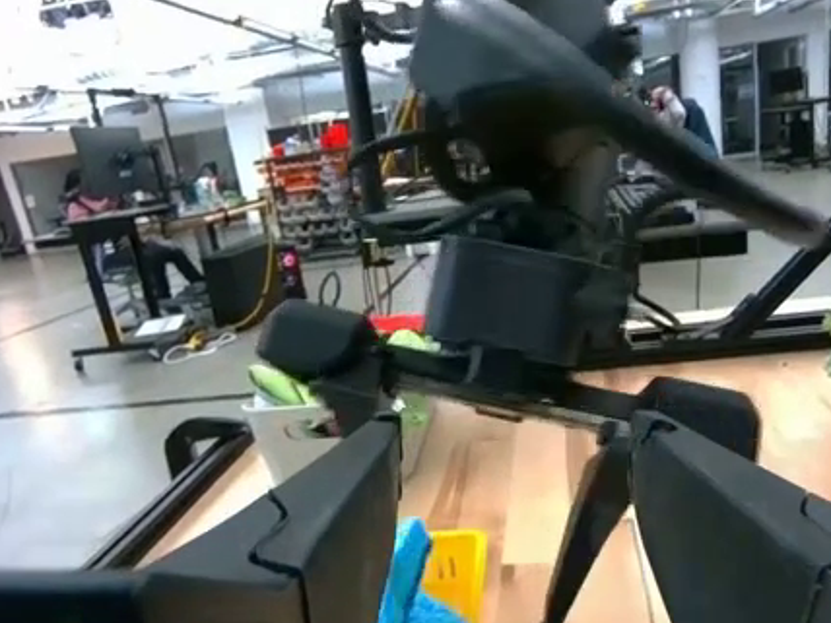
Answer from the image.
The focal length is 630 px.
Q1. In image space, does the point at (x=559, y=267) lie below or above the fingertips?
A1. In the photo, the point at (x=559, y=267) is above the fingertips.

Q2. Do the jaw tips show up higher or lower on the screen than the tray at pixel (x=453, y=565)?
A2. In the picture, the jaw tips appear higher than the tray at pixel (x=453, y=565).

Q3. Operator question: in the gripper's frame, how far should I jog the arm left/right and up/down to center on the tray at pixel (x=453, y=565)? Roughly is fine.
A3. You'd move 1 inch left and 7 inches down.

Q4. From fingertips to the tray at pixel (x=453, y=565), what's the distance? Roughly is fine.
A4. Around 10 inches to the tray at pixel (x=453, y=565).

